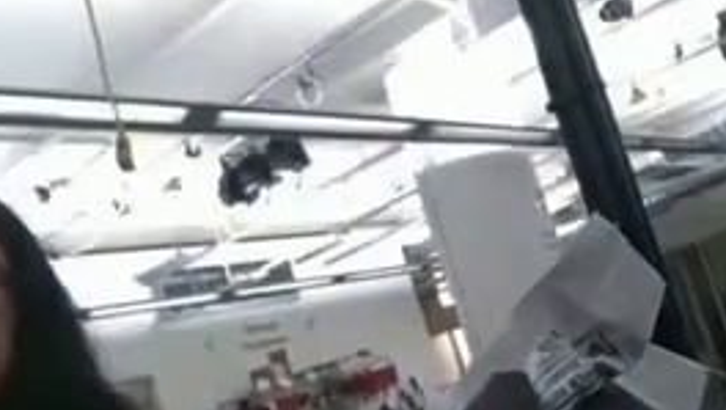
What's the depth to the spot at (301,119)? The camera is 451.3 cm from the spot at (301,119).
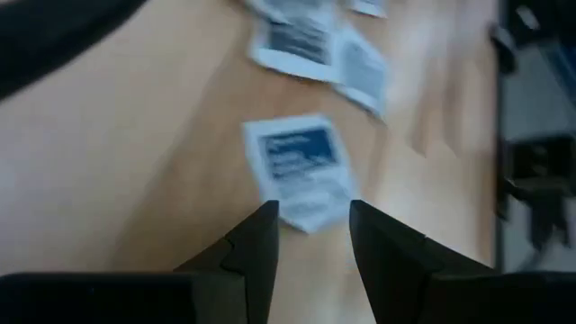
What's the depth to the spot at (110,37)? The camera is 9.4 cm from the spot at (110,37).
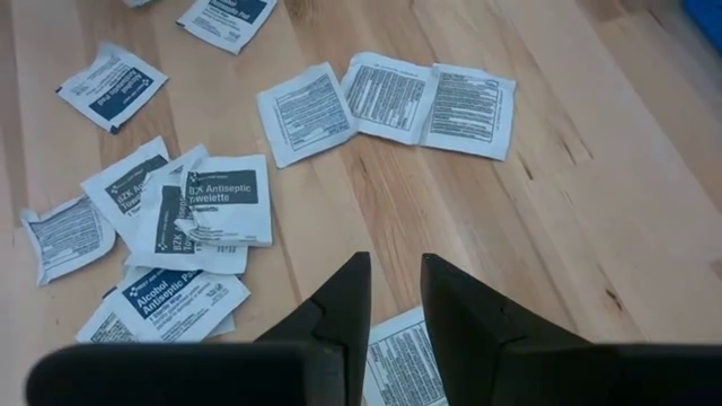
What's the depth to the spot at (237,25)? The camera is 23.8 cm from the spot at (237,25).
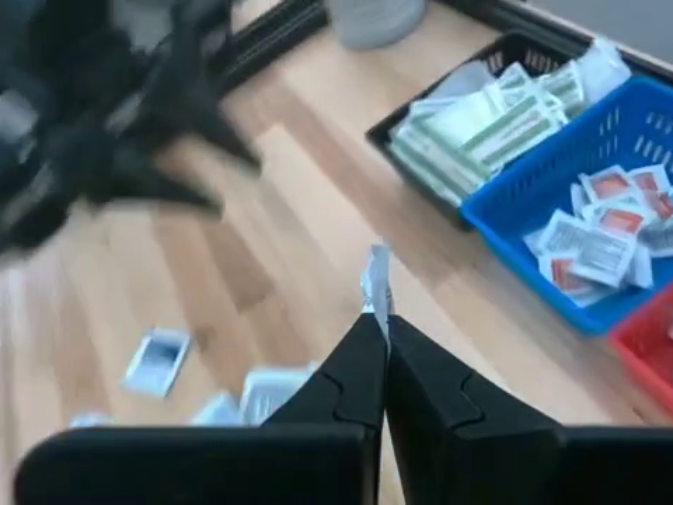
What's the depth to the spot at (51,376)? The camera is 41.4 cm from the spot at (51,376).
